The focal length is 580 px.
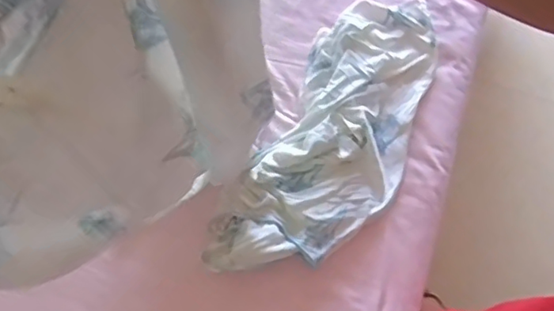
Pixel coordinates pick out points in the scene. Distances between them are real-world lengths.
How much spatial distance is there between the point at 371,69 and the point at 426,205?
24.7cm

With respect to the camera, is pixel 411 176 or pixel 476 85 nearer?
pixel 411 176

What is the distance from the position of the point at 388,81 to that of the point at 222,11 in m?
0.622

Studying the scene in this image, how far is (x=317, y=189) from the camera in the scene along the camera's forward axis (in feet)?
2.990

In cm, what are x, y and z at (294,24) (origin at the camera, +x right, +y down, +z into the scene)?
(3.2, -23.9, 106.6)

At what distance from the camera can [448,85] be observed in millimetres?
1004

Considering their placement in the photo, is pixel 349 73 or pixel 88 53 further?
pixel 349 73

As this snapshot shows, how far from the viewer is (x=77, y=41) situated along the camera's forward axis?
35.1 cm

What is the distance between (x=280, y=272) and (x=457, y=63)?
482mm

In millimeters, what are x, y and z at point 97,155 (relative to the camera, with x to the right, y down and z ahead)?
(-130, 0, 441)

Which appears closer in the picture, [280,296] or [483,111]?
[280,296]

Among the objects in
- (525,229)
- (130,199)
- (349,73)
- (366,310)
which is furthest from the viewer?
(525,229)

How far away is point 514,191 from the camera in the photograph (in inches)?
58.35

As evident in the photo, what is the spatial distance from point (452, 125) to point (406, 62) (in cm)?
13.7

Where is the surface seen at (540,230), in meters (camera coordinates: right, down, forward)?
(0.678, 0.195, 1.461)

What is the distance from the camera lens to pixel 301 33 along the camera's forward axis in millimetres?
1065

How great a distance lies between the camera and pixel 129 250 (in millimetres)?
913

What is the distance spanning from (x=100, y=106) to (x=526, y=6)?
10.93 inches

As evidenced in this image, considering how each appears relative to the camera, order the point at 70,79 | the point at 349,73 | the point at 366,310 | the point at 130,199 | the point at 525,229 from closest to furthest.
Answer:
1. the point at 70,79
2. the point at 130,199
3. the point at 366,310
4. the point at 349,73
5. the point at 525,229

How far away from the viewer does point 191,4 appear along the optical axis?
0.394 metres

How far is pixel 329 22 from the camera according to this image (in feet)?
3.467

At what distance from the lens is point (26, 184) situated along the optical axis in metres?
0.382

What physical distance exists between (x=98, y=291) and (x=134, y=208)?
0.414 meters
